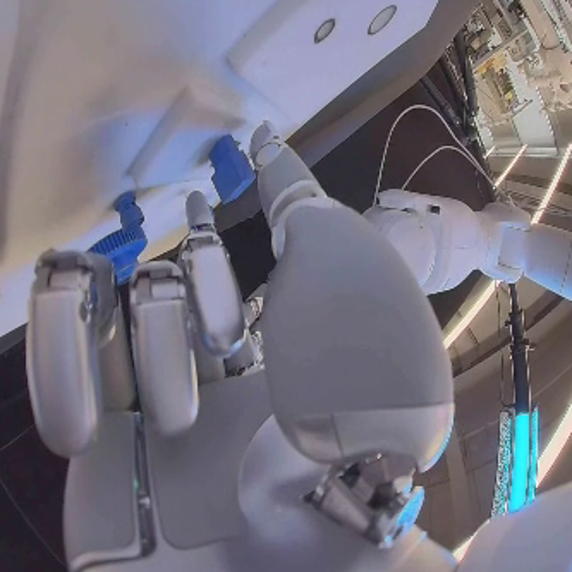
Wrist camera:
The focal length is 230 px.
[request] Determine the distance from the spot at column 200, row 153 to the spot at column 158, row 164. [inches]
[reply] 1.1 in or so.
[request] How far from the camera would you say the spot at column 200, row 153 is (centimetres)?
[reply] Its depth is about 11.4 cm.
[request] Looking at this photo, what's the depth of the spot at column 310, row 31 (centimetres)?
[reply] Close to 7.4 cm.
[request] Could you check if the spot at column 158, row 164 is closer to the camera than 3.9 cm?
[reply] No.
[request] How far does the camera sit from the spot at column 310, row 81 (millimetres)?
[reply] Maybe 120 mm.
